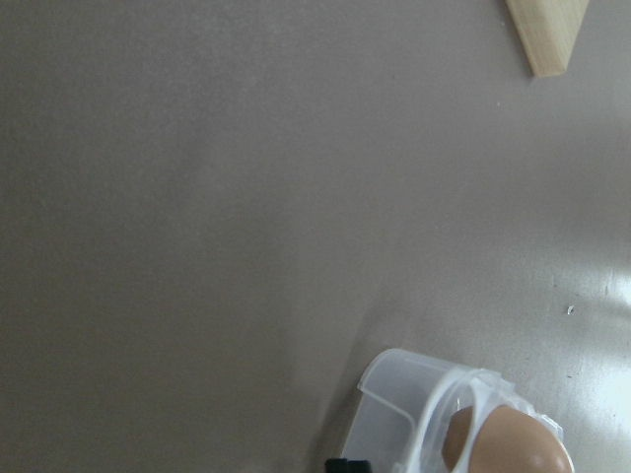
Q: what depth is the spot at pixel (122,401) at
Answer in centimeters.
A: 11.3 centimeters
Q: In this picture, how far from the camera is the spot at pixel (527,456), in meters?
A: 0.173 meters
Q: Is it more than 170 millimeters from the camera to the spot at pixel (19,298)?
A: nope
